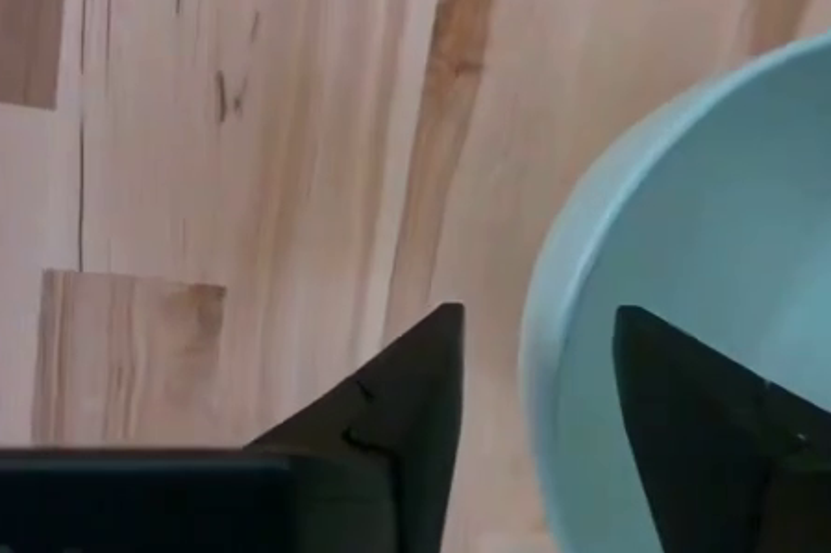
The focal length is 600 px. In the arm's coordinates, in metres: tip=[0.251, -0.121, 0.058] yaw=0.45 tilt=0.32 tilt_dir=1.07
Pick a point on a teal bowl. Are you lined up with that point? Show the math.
Teal bowl: at (830, 213)
Spot straight below the gripper: (462, 254)
Offset right in the image ≈ 0.096 m
Offset up in the image ≈ 0.013 m
Image right, in the arm's axes = (cos(yaw), sin(yaw)) = (cos(0.45), sin(0.45)) = (0.900, 0.435)
Image up, in the arm's axes = (-sin(yaw), cos(yaw)) = (-0.435, 0.900)
Move = offset right × image right + offset up × image up = 0.096 × (0.900, 0.435) + 0.013 × (-0.435, 0.900) = (0.081, 0.053) m
New position = tip + move = (0.251, -0.121) + (0.081, 0.053) = (0.332, -0.068) m
Length of the move = √(0.081² + 0.053²) = 0.097 m
Lined up (within 0.02 m)? 0.097 ≥ 0.02, so no
